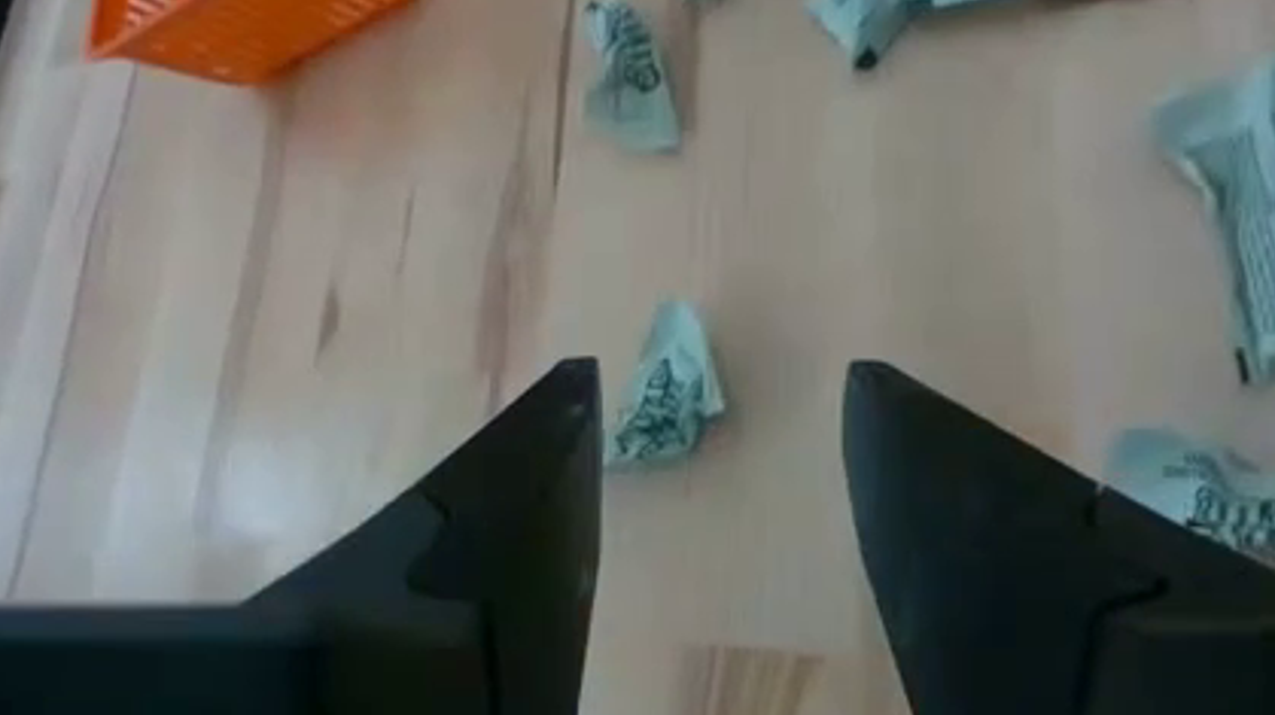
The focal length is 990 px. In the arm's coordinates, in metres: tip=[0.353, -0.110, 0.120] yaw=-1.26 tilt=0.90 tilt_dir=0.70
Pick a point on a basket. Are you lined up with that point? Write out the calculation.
Basket: pixel (205, 4)
Where the gripper would land, going straight down: (927, 548)
Offset right in the image: about -0.196 m
Offset up in the image: about 0.174 m
Image right, in the arm's axes = (cos(yaw), sin(yaw)) = (cos(-1.26), sin(-1.26)) = (0.306, -0.952)
Image up, in the arm's axes = (-sin(yaw), cos(yaw)) = (0.952, 0.306)
Move = offset right * image right + offset up * image up = -0.196 * (0.306, -0.952) + 0.174 * (0.952, 0.306) = (0.106, 0.240) m
Target = tip + move = (0.353, -0.110) + (0.106, 0.240) = (0.459, 0.130) m
Length of the move = sqrt(0.106^2 + 0.240^2) = 0.262 m
Lined up (within 0.02 m)? 0.262 >= 0.02, so no
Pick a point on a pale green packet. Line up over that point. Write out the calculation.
Pale green packet: pixel (1240, 144)
Where the gripper would land, going straight down: (927, 548)
Offset right in the image: about 0.072 m
Offset up in the image: about 0.068 m
Image right, in the arm's axes = (cos(yaw), sin(yaw)) = (cos(-1.26), sin(-1.26)) = (0.306, -0.952)
Image up, in the arm's axes = (-sin(yaw), cos(yaw)) = (0.952, 0.306)
Move = offset right * image right + offset up * image up = 0.072 * (0.306, -0.952) + 0.068 * (0.952, 0.306) = (0.087, -0.048) m
Target = tip + move = (0.353, -0.110) + (0.087, -0.048) = (0.440, -0.158) m
Length of the move = sqrt(0.087^2 + (-0.048)^2) = 0.099 m
Lined up before moving (within 0.02 m)? 0.099 >= 0.02, so no
